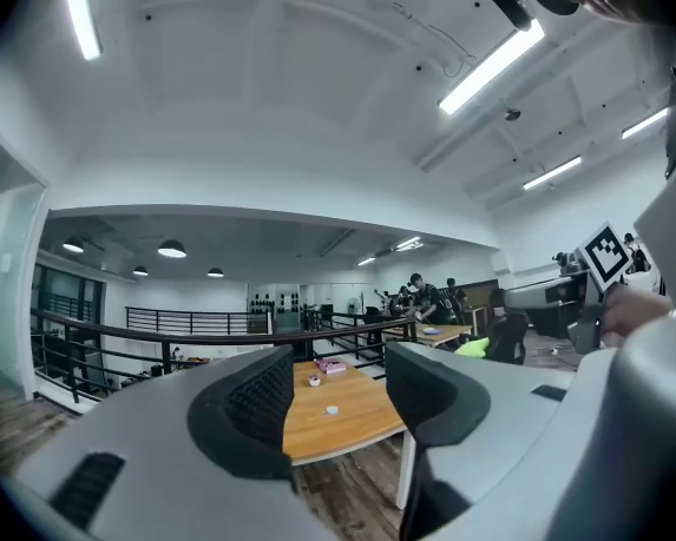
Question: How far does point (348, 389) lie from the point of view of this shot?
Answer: Approximately 0.91 metres.

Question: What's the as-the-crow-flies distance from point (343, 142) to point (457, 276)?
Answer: Approximately 4.84 metres.

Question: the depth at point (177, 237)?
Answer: Approximately 4.30 metres.

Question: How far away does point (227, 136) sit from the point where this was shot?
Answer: Approximately 1.54 metres.

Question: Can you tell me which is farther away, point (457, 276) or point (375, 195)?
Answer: Point (457, 276).

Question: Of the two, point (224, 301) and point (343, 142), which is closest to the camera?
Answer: Point (343, 142).

